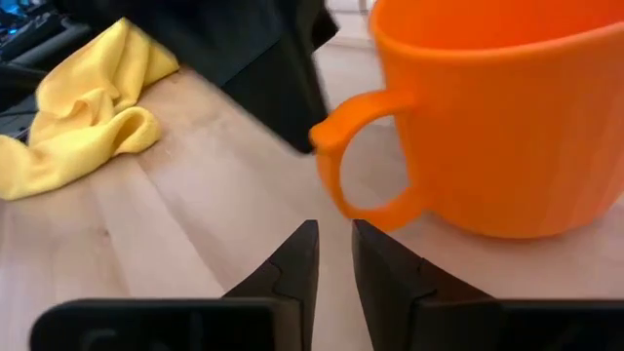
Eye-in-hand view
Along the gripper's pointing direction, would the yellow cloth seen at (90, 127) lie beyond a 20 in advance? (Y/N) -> N
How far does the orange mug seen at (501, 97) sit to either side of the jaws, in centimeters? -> right 3.5
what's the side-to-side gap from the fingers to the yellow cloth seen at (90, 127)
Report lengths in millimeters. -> left 258
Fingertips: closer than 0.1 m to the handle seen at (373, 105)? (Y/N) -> Y
